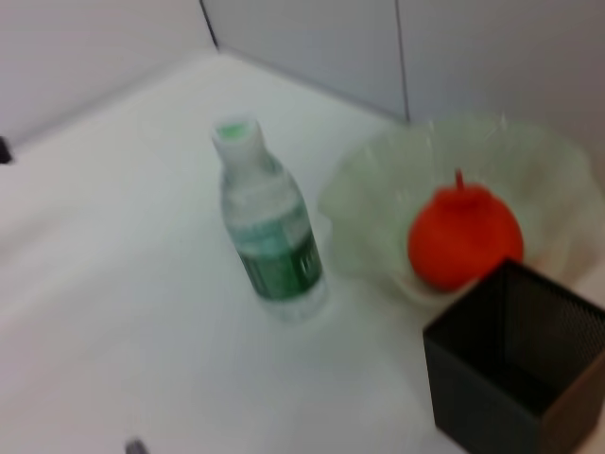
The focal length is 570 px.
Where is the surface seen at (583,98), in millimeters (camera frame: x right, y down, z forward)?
(210, -99, 443)

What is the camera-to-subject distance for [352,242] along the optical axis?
45.8 centimetres

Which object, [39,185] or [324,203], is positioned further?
[39,185]

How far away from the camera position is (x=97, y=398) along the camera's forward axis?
448mm

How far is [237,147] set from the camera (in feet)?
1.176

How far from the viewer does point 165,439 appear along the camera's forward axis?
41.0 centimetres

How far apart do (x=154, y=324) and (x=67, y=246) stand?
17.3cm

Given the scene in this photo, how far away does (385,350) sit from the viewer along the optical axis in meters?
0.425

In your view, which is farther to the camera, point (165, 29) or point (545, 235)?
point (165, 29)

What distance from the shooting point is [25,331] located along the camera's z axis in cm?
51.9

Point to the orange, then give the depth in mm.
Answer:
[463, 235], 417 mm

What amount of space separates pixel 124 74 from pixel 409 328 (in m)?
0.609

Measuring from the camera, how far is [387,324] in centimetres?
44.2

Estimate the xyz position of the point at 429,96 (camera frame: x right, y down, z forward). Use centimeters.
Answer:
(12.2, -13.2, 57.9)

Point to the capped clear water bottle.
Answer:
(269, 232)

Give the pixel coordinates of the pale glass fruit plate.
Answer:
[378, 189]

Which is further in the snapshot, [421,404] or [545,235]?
[545,235]

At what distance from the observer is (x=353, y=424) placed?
1.275ft

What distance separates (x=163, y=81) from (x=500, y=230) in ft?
1.975

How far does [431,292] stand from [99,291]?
0.305 meters
